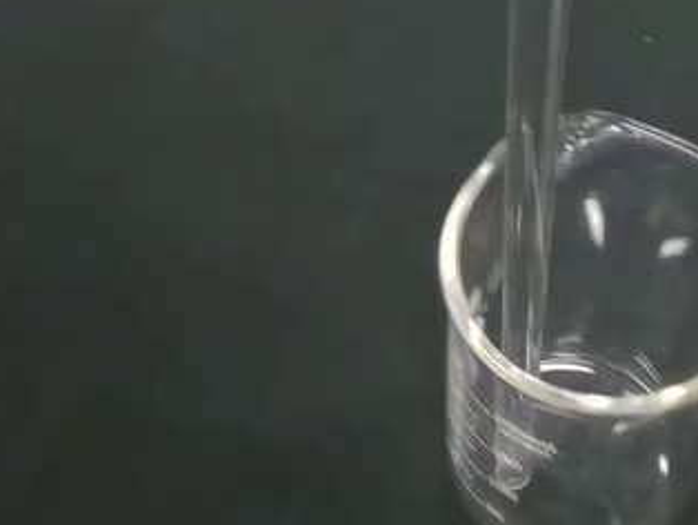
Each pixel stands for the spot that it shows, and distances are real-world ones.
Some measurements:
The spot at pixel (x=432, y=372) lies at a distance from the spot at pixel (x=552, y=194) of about 8 cm.
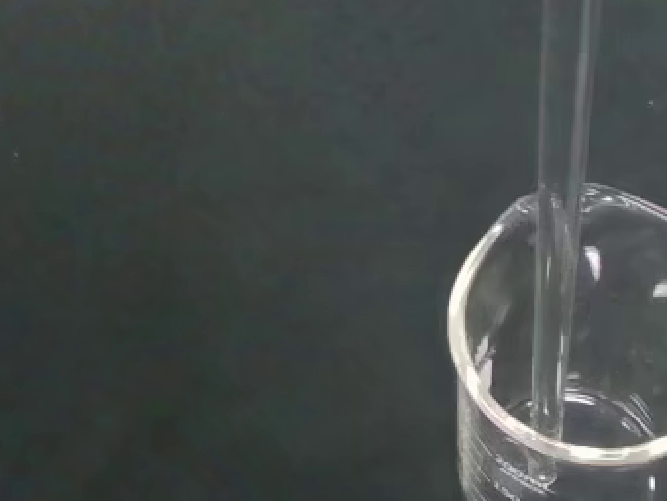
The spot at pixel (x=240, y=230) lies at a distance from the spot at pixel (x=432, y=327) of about 7 cm.
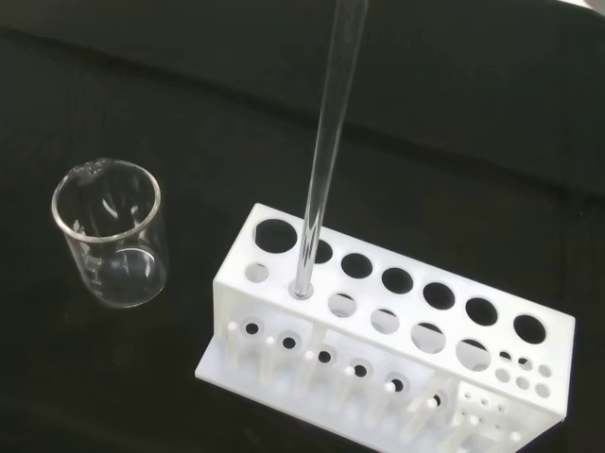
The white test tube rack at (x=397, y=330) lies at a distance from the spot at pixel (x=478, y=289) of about 7 cm.
